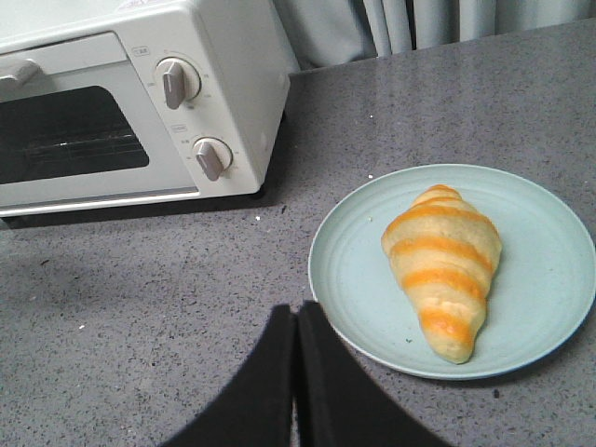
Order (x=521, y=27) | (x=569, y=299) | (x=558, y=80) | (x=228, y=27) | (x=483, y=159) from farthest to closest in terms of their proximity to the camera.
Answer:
(x=521, y=27), (x=558, y=80), (x=483, y=159), (x=228, y=27), (x=569, y=299)

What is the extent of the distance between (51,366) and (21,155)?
0.702 feet

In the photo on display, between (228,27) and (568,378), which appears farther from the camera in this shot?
(228,27)

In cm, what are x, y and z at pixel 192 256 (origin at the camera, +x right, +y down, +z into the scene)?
(-10.4, 4.1, 43.5)

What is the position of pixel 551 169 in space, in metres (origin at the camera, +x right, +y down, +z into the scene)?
(0.221, -0.039, 0.405)

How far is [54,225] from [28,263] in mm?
55

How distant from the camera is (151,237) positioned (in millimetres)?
471

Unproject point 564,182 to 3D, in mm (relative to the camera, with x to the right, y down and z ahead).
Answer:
(224, -27, 391)

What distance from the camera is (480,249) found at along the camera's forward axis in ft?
1.038

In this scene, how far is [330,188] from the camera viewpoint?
0.460 m

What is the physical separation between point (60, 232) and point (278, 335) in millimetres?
495

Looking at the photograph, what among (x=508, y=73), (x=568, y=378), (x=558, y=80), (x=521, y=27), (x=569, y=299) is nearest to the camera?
(x=568, y=378)

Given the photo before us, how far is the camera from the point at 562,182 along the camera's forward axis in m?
0.392

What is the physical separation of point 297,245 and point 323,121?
0.203 m

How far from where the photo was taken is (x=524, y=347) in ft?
0.949

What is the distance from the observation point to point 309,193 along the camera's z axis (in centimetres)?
46.3

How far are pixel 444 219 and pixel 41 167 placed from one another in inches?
15.56

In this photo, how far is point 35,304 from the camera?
438mm

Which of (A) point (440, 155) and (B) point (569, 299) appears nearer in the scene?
(B) point (569, 299)

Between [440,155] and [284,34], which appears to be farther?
[284,34]

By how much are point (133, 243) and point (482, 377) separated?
0.349 m

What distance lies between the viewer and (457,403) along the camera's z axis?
0.926 ft

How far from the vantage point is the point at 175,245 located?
0.453 metres
